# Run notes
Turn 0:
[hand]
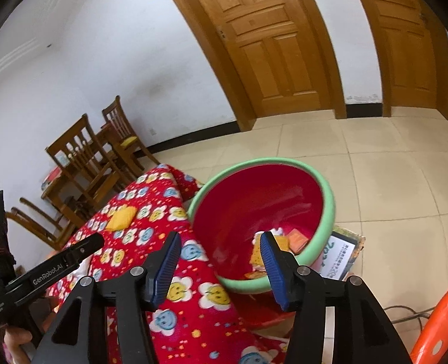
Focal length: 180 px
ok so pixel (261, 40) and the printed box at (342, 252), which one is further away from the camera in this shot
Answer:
Pixel (261, 40)
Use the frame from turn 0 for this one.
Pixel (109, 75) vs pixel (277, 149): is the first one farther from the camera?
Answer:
Yes
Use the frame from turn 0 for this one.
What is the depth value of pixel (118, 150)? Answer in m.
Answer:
1.38m
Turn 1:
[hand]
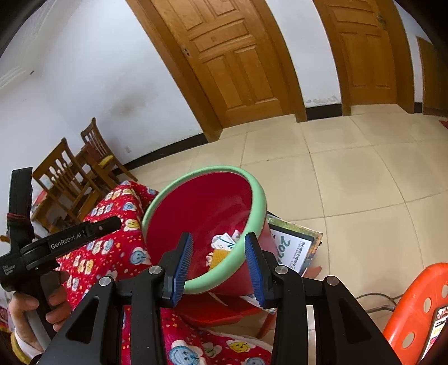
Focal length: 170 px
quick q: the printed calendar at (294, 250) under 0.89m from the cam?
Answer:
Yes
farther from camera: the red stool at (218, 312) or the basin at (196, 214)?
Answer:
The basin
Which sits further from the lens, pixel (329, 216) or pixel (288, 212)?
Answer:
Pixel (288, 212)
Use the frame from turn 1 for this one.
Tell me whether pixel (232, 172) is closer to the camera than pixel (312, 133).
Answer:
Yes
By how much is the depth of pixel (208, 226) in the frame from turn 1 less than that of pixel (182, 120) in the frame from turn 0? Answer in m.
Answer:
1.40m
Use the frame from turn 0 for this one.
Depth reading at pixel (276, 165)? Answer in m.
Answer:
0.33m
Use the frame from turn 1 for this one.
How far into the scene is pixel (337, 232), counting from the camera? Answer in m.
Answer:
0.61m
